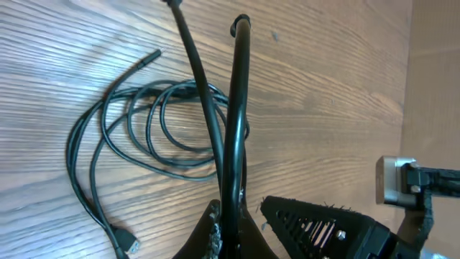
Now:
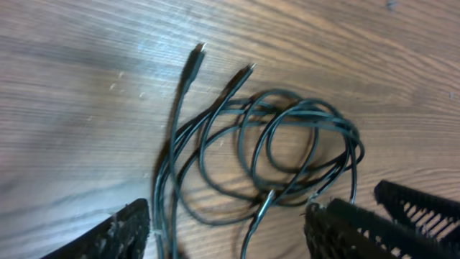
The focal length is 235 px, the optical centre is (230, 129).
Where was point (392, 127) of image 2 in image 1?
[292, 126]
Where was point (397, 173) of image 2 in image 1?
[302, 162]
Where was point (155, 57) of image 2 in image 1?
[89, 71]
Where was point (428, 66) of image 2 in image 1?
[311, 80]
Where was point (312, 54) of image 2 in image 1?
[219, 70]
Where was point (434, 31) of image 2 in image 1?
[311, 55]
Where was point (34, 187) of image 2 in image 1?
out of view
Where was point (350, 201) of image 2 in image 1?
[265, 185]
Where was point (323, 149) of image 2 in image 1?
hidden
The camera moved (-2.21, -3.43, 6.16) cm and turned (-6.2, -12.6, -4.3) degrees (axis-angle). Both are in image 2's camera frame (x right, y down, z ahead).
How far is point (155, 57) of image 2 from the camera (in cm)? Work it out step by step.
In image 1: (89, 71)
Lens distortion: small
Corrected for the turn = (89, 71) rotated by (6.2, 12.6, 4.3) degrees = (154, 42)
Parallax in y = 42 - 57 = -15 px
Pixels from centre = 42 - 129 = -87 px
Depth = (focal length · move down - pixels from centre · move ahead) / parallax = (235 · (-3.43) - (-87) · 6.16) / (-15) = (-806.05 - (-535.92)) / (-15) = -270.13 / (-15) = 18.0 cm
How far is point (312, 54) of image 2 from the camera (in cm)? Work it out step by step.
In image 1: (219, 70)
Lens distortion: small
Corrected for the turn = (219, 70) rotated by (6.2, 12.6, 4.3) degrees = (277, 42)
Parallax in x = 277 - 312 = -35 px
Pixels from centre = 277 - 230 = 47 px
Depth = (focal length · move right - pixels from centre · move ahead) / parallax = (235 · (-2.21) - 47 · 6.16) / (-35) = (-519.35 - 289.52) / (-35) = -808.87 / (-35) = 23.1 cm
